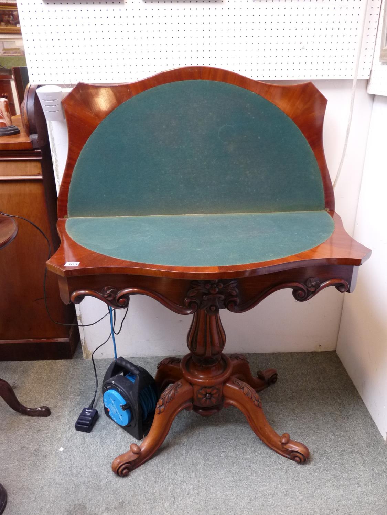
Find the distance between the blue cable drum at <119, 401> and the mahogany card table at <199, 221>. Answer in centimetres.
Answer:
Approximately 62.1 cm
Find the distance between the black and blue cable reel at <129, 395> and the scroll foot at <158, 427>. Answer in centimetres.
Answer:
Approximately 13.4 cm
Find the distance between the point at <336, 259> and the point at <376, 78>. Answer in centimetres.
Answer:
Approximately 68.6 cm
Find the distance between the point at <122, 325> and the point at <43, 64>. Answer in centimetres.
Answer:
Approximately 96.6 cm
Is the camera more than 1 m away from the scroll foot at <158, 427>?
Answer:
Yes
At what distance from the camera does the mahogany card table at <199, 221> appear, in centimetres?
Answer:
Approximately 181.1 cm
